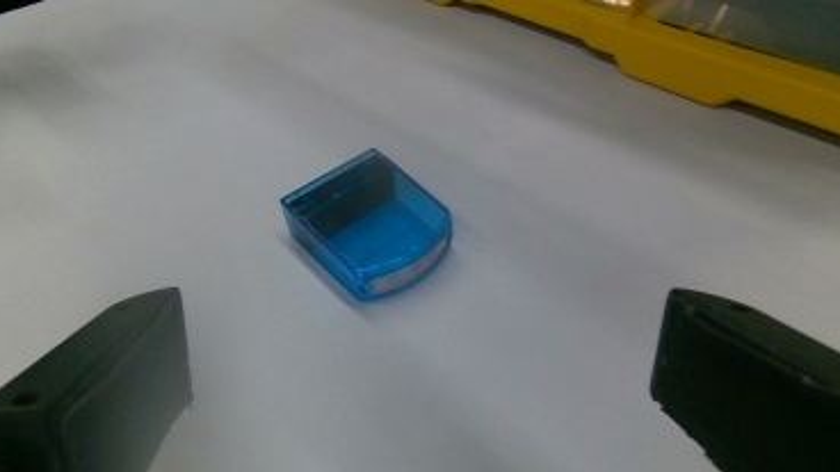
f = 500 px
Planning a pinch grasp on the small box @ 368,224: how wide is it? 5.5 cm
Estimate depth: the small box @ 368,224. 19.7 cm
